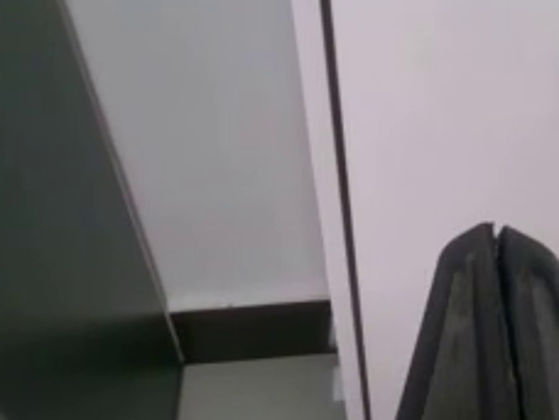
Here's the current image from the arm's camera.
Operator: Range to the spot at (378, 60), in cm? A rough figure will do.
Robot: 28 centimeters.
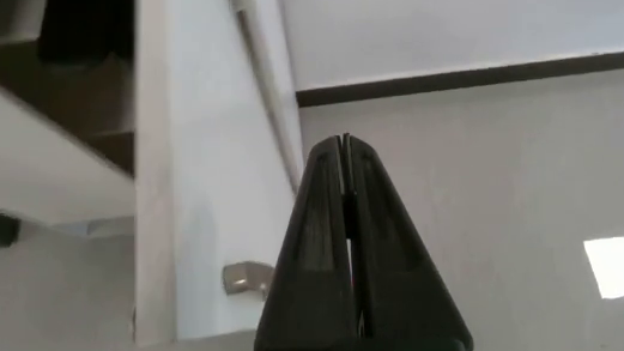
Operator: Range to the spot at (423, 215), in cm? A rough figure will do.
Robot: 88 centimeters.
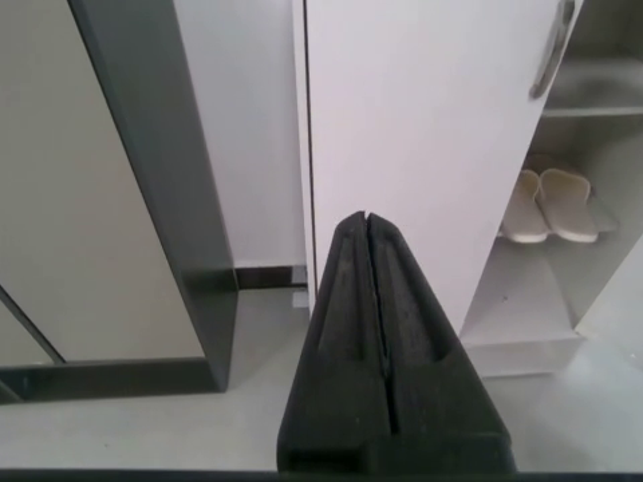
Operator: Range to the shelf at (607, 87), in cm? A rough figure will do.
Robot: 54 centimeters.
